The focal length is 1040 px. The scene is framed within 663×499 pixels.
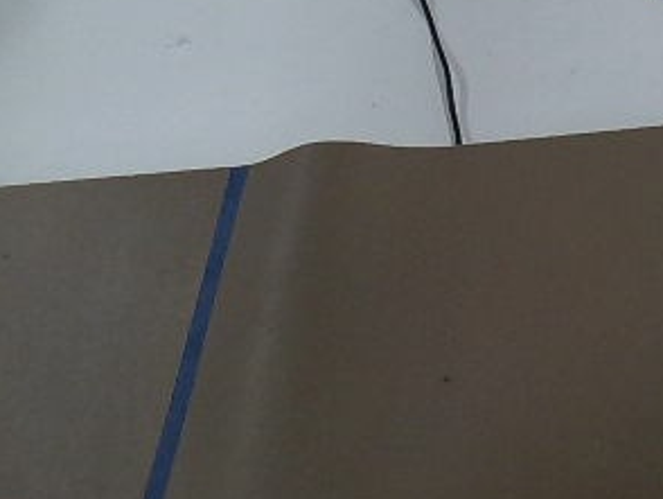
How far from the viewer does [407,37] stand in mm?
678

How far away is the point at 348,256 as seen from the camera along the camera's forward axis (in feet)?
1.514

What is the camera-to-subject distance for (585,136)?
1.460ft

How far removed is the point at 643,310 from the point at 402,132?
10.80 inches

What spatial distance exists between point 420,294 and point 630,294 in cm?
8.8

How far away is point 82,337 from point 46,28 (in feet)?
1.320

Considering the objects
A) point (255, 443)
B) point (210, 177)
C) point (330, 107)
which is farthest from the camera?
point (330, 107)

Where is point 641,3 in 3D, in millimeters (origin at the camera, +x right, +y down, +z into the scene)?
(184, -146, 616)

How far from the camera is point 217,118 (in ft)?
2.314

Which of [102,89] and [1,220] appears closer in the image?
[1,220]

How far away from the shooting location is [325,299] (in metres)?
0.453

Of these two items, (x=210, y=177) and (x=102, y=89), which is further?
(x=102, y=89)

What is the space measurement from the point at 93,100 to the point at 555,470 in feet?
1.635

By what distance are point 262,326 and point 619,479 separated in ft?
0.568

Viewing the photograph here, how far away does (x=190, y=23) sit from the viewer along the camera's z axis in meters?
0.768

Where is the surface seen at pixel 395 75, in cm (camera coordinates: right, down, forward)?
(4.1, -10.8, 66.3)

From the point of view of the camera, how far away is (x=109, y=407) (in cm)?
46.9

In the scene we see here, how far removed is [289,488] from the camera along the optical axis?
1.344 ft

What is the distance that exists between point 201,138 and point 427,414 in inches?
13.68

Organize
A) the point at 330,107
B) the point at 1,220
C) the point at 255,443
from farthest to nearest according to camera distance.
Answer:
the point at 330,107, the point at 1,220, the point at 255,443

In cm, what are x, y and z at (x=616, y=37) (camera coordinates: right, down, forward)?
(16.7, -12.5, 60.9)

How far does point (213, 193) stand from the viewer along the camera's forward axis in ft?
1.692

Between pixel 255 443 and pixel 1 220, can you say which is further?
pixel 1 220
